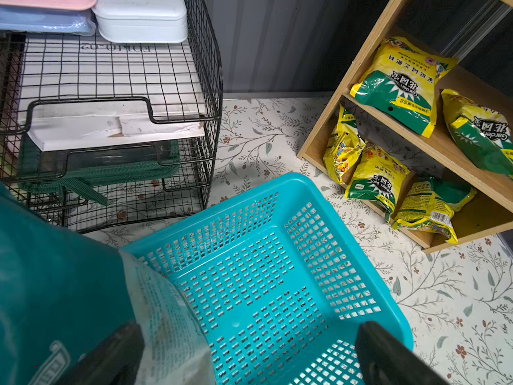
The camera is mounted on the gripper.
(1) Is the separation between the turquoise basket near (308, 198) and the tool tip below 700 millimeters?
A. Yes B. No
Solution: A. Yes
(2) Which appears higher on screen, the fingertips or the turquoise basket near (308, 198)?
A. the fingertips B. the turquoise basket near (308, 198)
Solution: B. the turquoise basket near (308, 198)
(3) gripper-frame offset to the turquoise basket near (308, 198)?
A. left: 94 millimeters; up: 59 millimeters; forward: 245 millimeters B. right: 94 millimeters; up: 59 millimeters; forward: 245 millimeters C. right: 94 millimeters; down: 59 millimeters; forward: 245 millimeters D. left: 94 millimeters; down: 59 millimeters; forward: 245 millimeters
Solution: C. right: 94 millimeters; down: 59 millimeters; forward: 245 millimeters
